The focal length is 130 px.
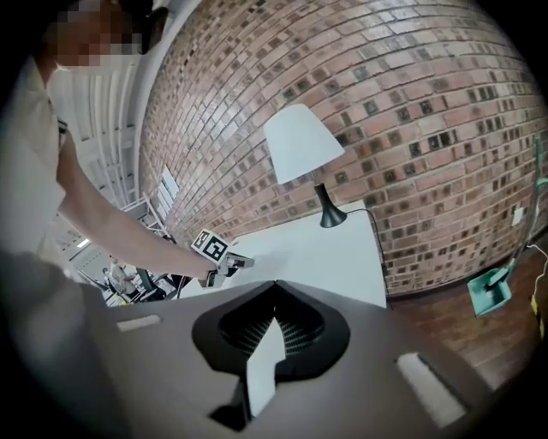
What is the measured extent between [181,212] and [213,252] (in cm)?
126.0

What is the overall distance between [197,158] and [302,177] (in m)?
0.69

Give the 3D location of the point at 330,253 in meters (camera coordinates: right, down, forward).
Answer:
(0.135, 0.087, 0.294)

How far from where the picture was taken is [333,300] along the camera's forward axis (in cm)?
6.9

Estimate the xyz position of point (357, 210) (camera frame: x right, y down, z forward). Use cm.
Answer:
(27.4, -2.5, 38.4)

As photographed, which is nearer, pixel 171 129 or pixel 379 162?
pixel 379 162

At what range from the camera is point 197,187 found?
0.86 m

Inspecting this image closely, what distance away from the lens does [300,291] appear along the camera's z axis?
0.08 metres

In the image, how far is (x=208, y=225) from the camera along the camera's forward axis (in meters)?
1.05

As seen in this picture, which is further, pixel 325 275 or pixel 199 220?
pixel 199 220

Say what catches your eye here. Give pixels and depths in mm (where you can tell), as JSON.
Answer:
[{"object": "white shade", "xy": [300, 141], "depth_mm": 272}, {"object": "table", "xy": [335, 249], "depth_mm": 295}, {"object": "green dustpan", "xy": [490, 288]}]

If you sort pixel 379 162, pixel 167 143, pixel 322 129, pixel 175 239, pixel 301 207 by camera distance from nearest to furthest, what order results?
pixel 322 129
pixel 379 162
pixel 301 207
pixel 167 143
pixel 175 239

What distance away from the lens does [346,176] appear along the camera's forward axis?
0.43m

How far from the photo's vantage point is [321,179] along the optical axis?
476 millimetres

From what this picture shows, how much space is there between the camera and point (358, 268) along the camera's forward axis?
21.2cm

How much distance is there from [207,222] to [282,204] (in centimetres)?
75.0

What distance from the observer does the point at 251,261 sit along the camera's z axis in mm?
419

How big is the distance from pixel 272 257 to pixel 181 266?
272mm
